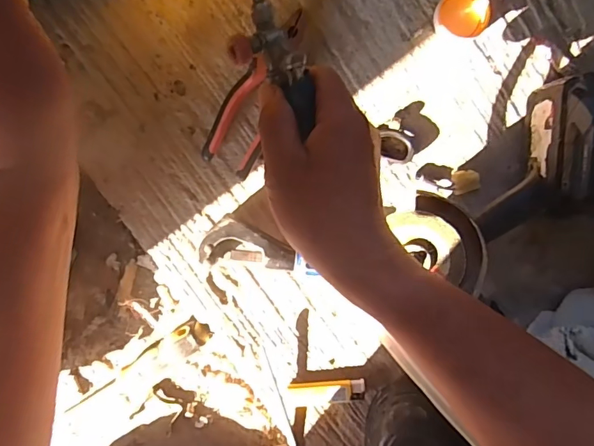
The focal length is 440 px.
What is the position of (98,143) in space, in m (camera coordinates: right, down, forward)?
(-0.194, -0.077, 0.438)

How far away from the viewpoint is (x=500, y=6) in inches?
16.65

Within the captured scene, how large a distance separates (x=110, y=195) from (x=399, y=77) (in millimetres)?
309

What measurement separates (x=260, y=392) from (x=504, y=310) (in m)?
0.271

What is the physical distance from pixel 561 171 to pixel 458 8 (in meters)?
0.179

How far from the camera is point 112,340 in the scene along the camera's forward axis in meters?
0.495

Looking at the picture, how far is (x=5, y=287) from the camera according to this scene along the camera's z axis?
8.59 inches

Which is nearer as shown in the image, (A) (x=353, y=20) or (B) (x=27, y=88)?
(B) (x=27, y=88)

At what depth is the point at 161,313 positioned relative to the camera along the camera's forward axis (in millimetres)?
483

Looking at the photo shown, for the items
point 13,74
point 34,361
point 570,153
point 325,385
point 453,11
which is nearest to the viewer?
point 13,74

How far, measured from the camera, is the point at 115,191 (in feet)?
1.463

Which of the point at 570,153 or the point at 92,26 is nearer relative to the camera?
the point at 570,153

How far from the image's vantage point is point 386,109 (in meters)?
0.435

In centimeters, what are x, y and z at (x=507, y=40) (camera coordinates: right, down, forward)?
(20.4, -17.7, 42.5)

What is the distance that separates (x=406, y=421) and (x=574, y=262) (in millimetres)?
235

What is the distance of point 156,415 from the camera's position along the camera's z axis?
0.503 metres

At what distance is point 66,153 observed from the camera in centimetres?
23.7

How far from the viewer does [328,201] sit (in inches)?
10.68

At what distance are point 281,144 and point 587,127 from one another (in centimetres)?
25.1

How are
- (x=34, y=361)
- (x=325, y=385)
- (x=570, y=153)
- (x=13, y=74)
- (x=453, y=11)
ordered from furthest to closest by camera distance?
1. (x=325, y=385)
2. (x=453, y=11)
3. (x=570, y=153)
4. (x=34, y=361)
5. (x=13, y=74)

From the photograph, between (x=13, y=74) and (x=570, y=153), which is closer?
(x=13, y=74)

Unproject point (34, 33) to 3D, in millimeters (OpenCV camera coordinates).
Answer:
(-125, -90, 215)

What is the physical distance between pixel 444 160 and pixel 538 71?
124mm
